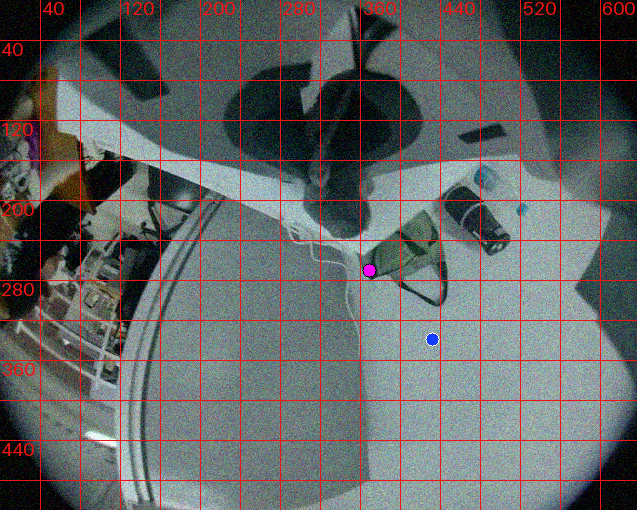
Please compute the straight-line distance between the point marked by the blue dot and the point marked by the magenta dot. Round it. 26 cm.
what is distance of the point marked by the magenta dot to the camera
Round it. 40 cm.
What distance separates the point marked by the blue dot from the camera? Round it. 32 cm.
